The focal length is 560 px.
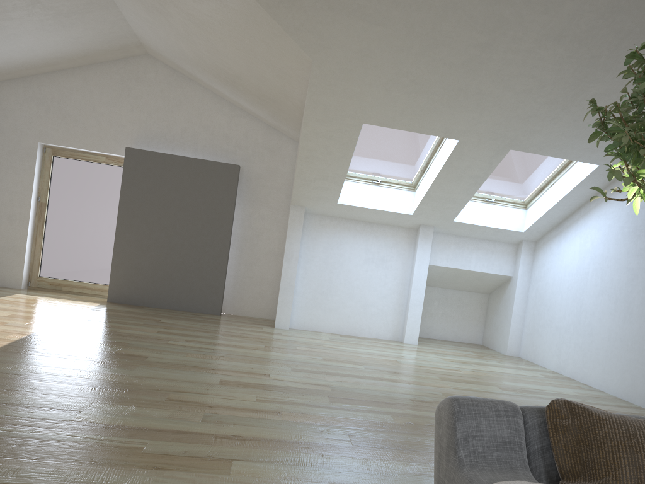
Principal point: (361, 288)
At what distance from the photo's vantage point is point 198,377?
4.24 meters

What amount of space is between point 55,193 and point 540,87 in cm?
703

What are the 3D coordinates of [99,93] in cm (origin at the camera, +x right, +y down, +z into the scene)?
(-383, -285, 819)

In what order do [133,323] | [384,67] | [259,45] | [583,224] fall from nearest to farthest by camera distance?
[384,67] → [259,45] → [133,323] → [583,224]

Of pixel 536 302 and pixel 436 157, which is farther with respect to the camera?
pixel 536 302

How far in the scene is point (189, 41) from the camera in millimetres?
6494

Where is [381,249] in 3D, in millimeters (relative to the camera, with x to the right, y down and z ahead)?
(291, -556, 8070)

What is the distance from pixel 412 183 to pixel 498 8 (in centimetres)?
342

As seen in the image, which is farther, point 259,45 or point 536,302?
point 536,302

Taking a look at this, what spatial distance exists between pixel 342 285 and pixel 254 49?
3.49 meters

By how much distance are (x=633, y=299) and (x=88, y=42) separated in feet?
24.6

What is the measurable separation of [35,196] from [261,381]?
19.5 ft

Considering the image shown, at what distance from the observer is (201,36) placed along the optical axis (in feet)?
19.9

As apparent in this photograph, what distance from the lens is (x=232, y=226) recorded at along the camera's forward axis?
8340mm

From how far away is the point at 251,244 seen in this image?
28.3ft

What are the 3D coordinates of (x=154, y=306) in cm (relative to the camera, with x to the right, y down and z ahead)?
(-303, 27, 817)

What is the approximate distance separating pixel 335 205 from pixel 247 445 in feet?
16.8

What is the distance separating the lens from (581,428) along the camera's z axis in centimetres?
143

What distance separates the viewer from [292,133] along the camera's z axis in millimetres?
8224

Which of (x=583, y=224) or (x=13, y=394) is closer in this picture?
(x=13, y=394)

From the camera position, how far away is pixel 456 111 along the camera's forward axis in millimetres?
5524

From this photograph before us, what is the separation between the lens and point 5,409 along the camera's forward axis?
9.68 ft

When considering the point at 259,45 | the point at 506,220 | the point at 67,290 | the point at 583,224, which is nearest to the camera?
the point at 259,45
